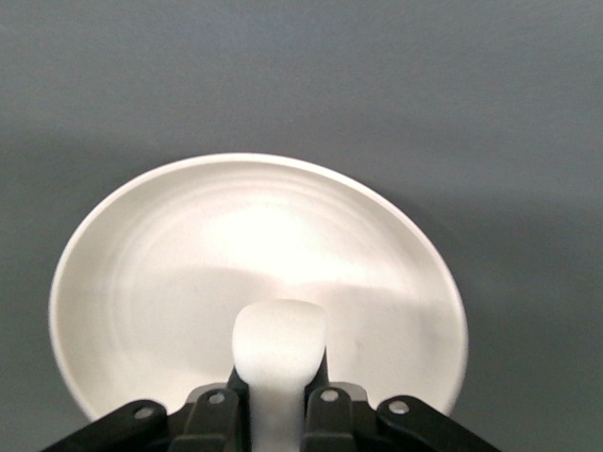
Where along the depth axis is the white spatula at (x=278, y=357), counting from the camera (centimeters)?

Somewhere near 12.7 cm.

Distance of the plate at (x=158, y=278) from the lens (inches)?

Looks like 8.0 in.

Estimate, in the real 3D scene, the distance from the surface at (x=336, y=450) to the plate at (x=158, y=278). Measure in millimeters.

approx 139 mm

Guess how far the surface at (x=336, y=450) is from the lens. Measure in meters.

0.089 m from the camera.

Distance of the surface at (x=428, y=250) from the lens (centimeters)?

About 17.7 cm.

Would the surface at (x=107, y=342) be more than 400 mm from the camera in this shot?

No

